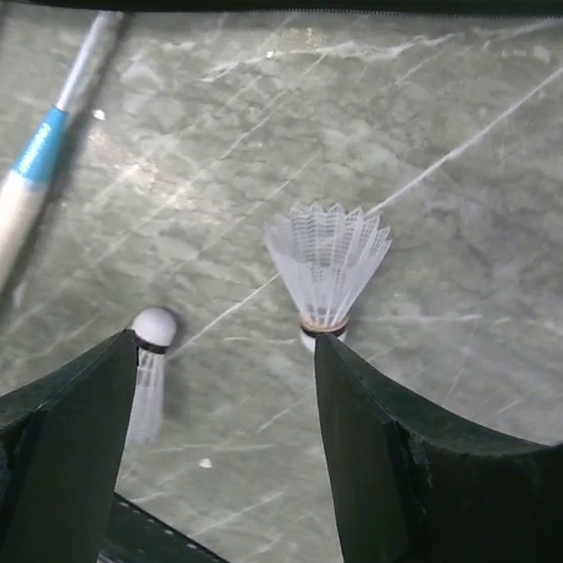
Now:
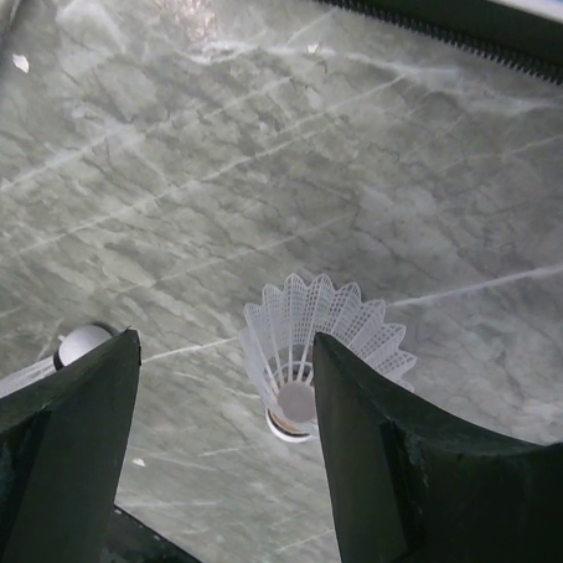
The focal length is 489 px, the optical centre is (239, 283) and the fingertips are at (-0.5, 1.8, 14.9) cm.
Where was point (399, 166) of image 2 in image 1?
[340, 109]
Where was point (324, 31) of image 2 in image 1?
[275, 42]
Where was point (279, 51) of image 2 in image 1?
[252, 61]
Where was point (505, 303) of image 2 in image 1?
[441, 185]
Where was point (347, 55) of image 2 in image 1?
[291, 52]
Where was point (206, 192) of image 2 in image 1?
[224, 167]
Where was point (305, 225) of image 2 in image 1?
[293, 169]
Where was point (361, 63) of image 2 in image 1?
[300, 54]
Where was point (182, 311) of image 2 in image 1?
[222, 273]
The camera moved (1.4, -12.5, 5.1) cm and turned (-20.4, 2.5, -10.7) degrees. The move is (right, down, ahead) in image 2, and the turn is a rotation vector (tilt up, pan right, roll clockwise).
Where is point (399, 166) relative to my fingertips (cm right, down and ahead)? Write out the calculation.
Same point in image 1: (340, 109)
Lens distortion: small
With the camera's turn undone = (340, 109) rotated by (20.4, -2.5, 10.7) degrees = (392, -95)
Parallax in y = -95 - 166 = -261 px
Pixels from centre = -95 - 283 = -378 px
Depth = (focal length * move down - pixels from centre * move ahead) / parallax = (489 * (-12.5) - (-378) * 5.1) / (-261) = (-6112.5 - (-1927.8)) / (-261) = -4184.7 / (-261) = 16.0 cm
Right of the camera = (x - centre x) * depth / focal length = (399 - 239) * 16.0 / 489 = 5.2 cm
Down from the camera = (y - centre y) * depth / focal length = (166 - 283) * 16.0 / 489 = -3.8 cm
From the fingertips = (right, down, depth) - fingertips = (5.2, -3.8, 16.0) - (-0.5, 1.8, 14.9) = (5.7, -5.6, 1.1) cm
Between the fingers? no
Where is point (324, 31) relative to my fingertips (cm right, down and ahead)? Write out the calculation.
Same point in image 1: (275, 42)
Lens distortion: small
With the camera's turn undone = (275, 42) rotated by (20.4, -2.5, 10.7) degrees = (338, -217)
Parallax in y = -217 - 31 = -248 px
Pixels from centre = -217 - 283 = -500 px
Depth = (focal length * move down - pixels from centre * move ahead) / parallax = (489 * (-12.5) - (-500) * 5.1) / (-248) = (-6112.5 - (-2550)) / (-248) = -3562.5 / (-248) = 14.4 cm
Right of the camera = (x - centre x) * depth / focal length = (324 - 239) * 14.4 / 489 = 2.5 cm
Down from the camera = (y - centre y) * depth / focal length = (31 - 283) * 14.4 / 489 = -7.4 cm
From the fingertips = (right, down, depth) - fingertips = (2.5, -7.4, 14.4) - (-0.5, 1.8, 14.9) = (3.0, -9.2, -0.5) cm
Between the fingers? no
